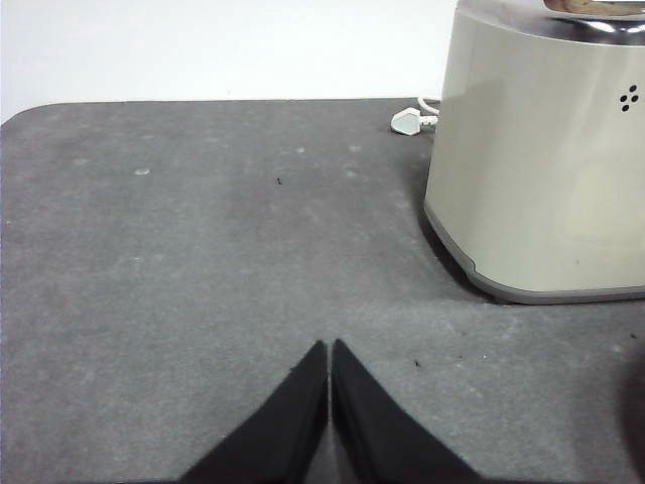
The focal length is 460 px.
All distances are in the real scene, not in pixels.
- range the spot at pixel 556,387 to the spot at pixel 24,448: 283 mm
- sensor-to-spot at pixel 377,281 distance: 340 mm
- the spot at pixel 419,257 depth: 368 mm
